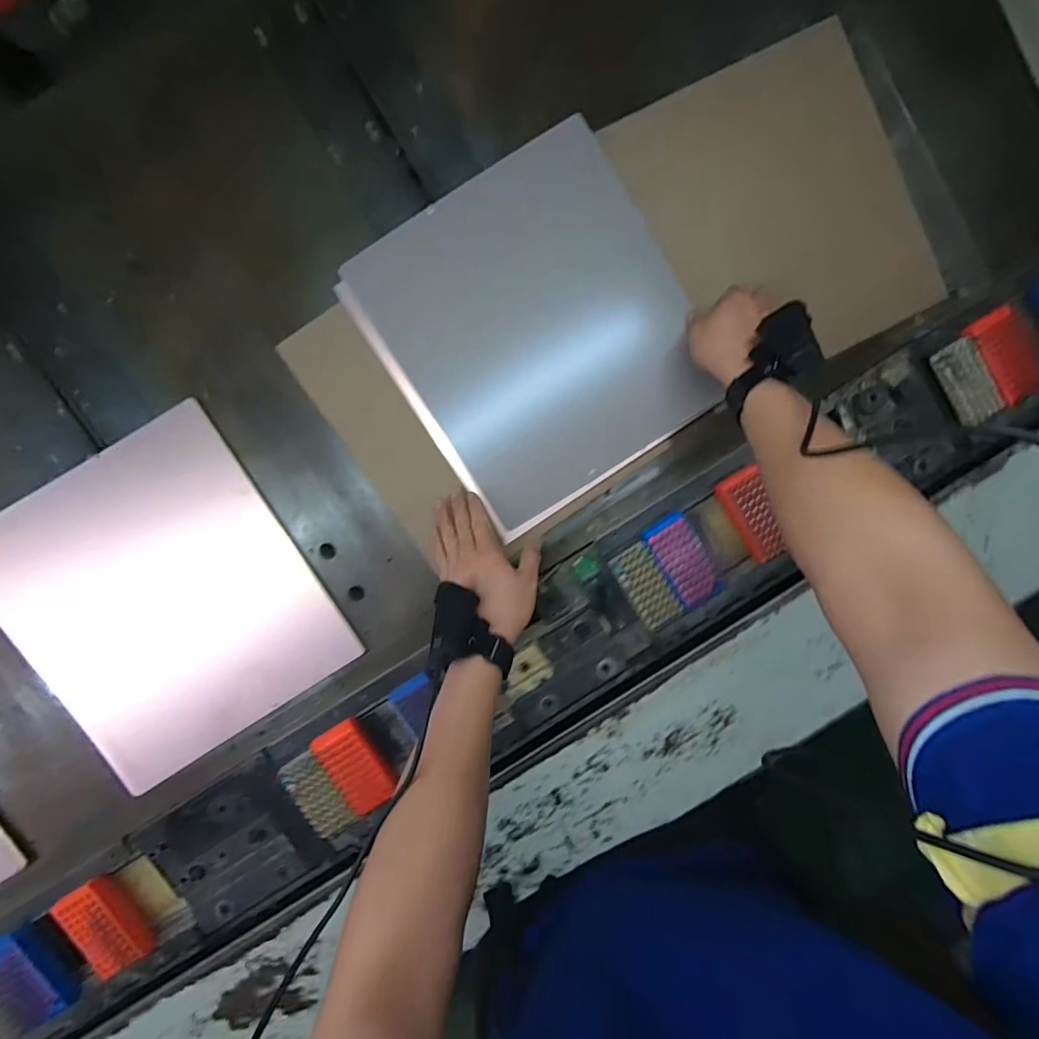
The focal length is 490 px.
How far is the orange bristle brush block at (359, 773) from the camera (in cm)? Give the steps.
Opposite edges: (329, 729), (381, 806)
Actual size ≈ 11.3 cm
Size in the image = √((381 − 329)² + (806 − 729)²) = 93 px
Depth = focal length × actual size / size in the image = 490 × 11.3 / 93 = 59.5 cm
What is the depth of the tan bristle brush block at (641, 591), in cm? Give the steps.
Opposite edges: (623, 550), (667, 623)
Actual size ≈ 10.6 cm
Size in the image = √((667 − 623)² + (623 − 550)²) = 85 px
Depth = focal length × actual size / size in the image = 490 × 10.6 / 85 = 61.1 cm
